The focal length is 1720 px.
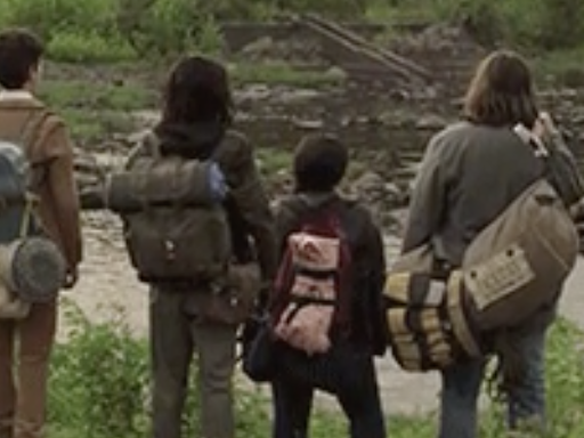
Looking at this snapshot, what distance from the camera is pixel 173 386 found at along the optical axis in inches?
210

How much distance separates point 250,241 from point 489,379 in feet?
3.33

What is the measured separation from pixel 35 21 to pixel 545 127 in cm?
4285

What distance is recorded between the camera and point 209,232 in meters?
4.97

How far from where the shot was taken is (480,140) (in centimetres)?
500

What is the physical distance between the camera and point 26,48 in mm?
5498

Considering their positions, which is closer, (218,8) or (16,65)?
(16,65)

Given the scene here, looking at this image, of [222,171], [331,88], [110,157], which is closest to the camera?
[222,171]

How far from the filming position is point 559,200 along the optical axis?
5.01m

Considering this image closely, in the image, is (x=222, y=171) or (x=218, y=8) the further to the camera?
(x=218, y=8)

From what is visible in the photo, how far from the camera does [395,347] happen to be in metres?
5.04

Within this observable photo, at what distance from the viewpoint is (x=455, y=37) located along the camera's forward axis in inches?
1658

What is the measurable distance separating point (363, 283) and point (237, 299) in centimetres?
38

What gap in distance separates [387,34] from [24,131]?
37564mm

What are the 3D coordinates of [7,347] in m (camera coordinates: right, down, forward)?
(-0.94, 0.43, 5.69)

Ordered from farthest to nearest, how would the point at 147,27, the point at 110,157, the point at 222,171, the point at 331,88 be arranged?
the point at 147,27, the point at 331,88, the point at 110,157, the point at 222,171

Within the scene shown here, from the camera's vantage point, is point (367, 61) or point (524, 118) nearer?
point (524, 118)

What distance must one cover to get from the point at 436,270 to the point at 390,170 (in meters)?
18.2

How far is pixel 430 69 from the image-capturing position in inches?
1529

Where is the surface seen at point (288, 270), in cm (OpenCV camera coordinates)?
(-1, 15, 514)

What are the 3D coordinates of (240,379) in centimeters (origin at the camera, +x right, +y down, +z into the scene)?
(-25, 77, 829)

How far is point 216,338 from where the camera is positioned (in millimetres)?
5203

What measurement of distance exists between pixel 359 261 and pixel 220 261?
43 centimetres
